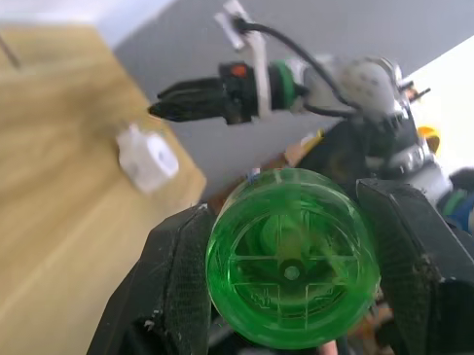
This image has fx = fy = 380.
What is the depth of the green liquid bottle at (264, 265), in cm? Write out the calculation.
Real size ≈ 4.1 cm
Opposite edges: (207, 281), (369, 238)
Size in the image = √((369 - 207)² + (281 - 238)²) = 168 px
Depth = focal length · real size / size in the image = 380 · 4.1 / 168 = 9.3 cm
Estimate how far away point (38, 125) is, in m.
0.373
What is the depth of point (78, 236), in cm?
36.0
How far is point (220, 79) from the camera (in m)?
0.406
